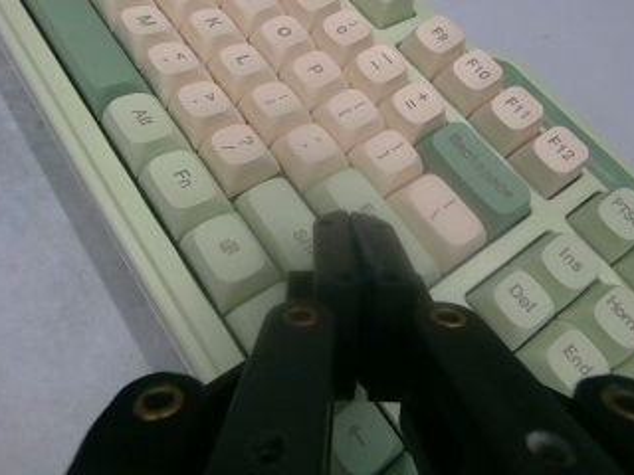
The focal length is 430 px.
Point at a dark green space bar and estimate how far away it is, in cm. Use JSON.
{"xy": [100, 70], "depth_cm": 12.6}
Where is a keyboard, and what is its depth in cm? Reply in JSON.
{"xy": [248, 115], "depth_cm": 13.0}
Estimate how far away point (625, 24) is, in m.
0.255
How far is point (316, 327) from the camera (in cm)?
6.9
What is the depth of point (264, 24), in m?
0.145
